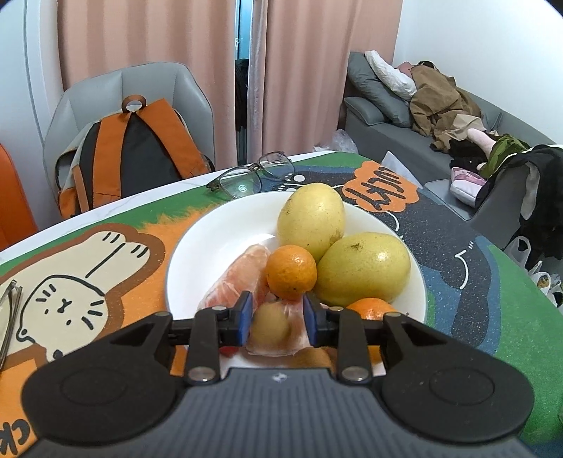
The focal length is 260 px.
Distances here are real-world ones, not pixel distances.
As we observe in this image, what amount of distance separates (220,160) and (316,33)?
1037 millimetres

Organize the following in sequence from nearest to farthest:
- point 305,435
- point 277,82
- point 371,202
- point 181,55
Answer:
point 305,435
point 371,202
point 181,55
point 277,82

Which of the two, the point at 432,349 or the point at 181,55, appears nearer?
the point at 432,349

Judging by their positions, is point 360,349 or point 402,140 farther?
point 402,140

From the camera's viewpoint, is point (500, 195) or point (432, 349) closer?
point (432, 349)

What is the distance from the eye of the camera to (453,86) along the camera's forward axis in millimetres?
1443

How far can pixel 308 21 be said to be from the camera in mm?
1186

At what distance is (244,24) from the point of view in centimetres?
110.8

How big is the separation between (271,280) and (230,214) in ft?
0.294

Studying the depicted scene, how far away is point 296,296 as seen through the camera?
0.578ft

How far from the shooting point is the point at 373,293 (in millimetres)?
173

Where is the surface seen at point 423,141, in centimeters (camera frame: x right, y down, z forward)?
(99.5, -64.7, 151.6)

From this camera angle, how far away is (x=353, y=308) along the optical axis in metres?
0.143

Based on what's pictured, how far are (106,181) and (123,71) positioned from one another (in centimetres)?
36.9

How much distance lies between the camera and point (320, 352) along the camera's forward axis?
0.476 feet

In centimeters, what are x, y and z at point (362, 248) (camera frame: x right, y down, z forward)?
(6.0, 0.9, 18.0)

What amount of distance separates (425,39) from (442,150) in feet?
4.097

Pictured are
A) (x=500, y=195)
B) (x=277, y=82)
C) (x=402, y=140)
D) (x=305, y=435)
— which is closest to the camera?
(x=305, y=435)

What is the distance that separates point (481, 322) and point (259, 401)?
0.875 feet

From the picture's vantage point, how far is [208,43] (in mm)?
1040

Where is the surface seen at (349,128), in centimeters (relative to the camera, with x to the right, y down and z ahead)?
(54.6, -82.0, 184.8)

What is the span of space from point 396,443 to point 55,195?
710mm

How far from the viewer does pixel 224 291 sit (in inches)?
6.77
